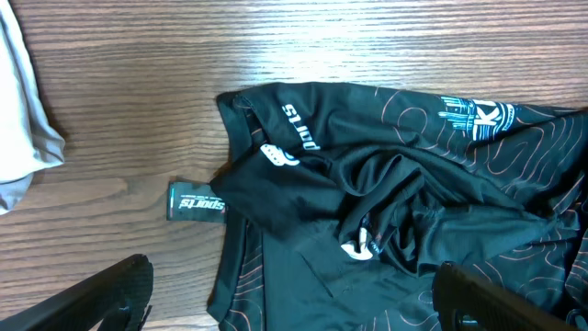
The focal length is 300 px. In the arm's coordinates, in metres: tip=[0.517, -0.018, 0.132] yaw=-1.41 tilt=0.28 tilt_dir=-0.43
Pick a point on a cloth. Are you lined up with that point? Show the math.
Cloth: at (31, 142)
Going straight down, the gripper lands at: (265, 175)
Gap right in the image: about -0.135 m
Gap up in the image: about 0.028 m
Image right, in the arm's axes = (cos(yaw), sin(yaw)) = (cos(-1.41), sin(-1.41)) = (0.160, -0.987)
Image up, in the arm's axes = (-sin(yaw), cos(yaw)) = (0.987, 0.160)
Move = gap right * image right + gap up * image up = -0.135 * (0.160, -0.987) + 0.028 * (0.987, 0.160) = (0.006, 0.138) m
New position = tip + move = (0.517, -0.018) + (0.006, 0.138) = (0.523, 0.120) m
Distance to move = sqrt(0.006^2 + 0.138^2) = 0.138 m
Lined up (within 0.02 m)? 0.138 >= 0.02, so no
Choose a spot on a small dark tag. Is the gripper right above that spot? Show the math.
Small dark tag: at (195, 205)
Going straight down, the gripper lands at: (265, 175)
Gap right in the image: about -0.053 m
Gap up in the image: about -0.026 m
Image right, in the arm's axes = (cos(yaw), sin(yaw)) = (cos(-1.41), sin(-1.41)) = (0.160, -0.987)
Image up, in the arm's axes = (-sin(yaw), cos(yaw)) = (0.987, 0.160)
Move = gap right * image right + gap up * image up = -0.053 * (0.160, -0.987) + (-0.026) * (0.987, 0.160) = (-0.034, 0.048) m
New position = tip + move = (0.517, -0.018) + (-0.034, 0.048) = (0.483, 0.030) m
Distance to move = sqrt((-0.034)^2 + 0.048^2) = 0.059 m
Lined up (within 0.02 m)? 0.059 >= 0.02, so no
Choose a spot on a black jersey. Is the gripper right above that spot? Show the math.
Black jersey: at (387, 182)
Going straight down, the gripper lands at: (265, 175)
Gap right in the image: about 0.089 m
Gap up in the image: about -0.006 m
Image right, in the arm's axes = (cos(yaw), sin(yaw)) = (cos(-1.41), sin(-1.41)) = (0.160, -0.987)
Image up, in the arm's axes = (-sin(yaw), cos(yaw)) = (0.987, 0.160)
Move = gap right * image right + gap up * image up = 0.089 * (0.160, -0.987) + (-0.006) * (0.987, 0.160) = (0.008, -0.089) m
New position = tip + move = (0.517, -0.018) + (0.008, -0.089) = (0.525, -0.107) m
Distance to move = sqrt(0.008^2 + (-0.089)^2) = 0.089 m
Lined up (within 0.02 m)? 0.089 >= 0.02, so no
